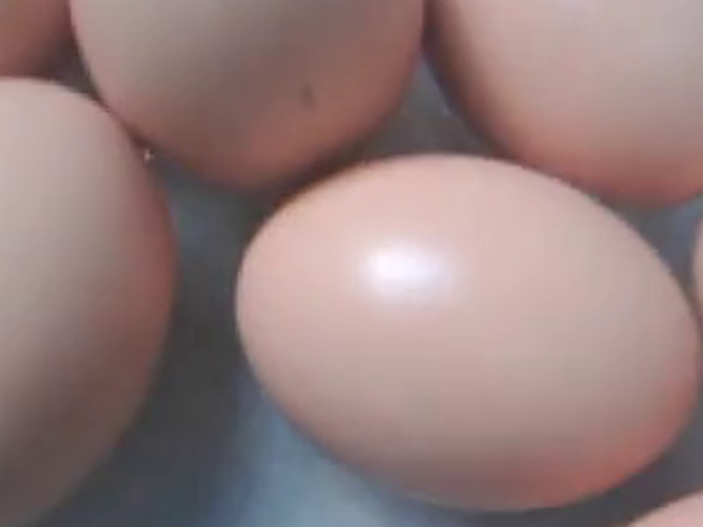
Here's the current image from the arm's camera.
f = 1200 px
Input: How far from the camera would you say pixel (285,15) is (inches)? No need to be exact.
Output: About 5 inches from the camera.
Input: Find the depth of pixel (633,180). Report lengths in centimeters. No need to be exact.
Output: It's roughly 15 centimeters from the lens.
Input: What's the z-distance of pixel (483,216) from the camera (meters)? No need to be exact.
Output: 0.13 meters from the camera.
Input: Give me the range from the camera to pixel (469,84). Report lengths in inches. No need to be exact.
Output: Looks like 6 inches.
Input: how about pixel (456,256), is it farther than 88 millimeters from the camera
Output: yes
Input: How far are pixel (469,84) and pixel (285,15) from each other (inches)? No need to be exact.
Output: Close to 1 inch.
